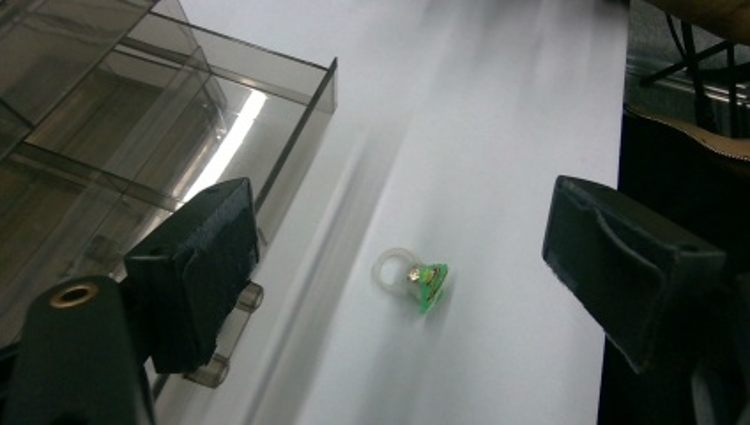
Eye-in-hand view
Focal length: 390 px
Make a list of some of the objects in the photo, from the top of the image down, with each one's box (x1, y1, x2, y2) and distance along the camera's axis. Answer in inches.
transparent plastic organizer tray: [0, 0, 336, 347]; 6.2 in
black bag: [619, 108, 750, 280]; 11.9 in

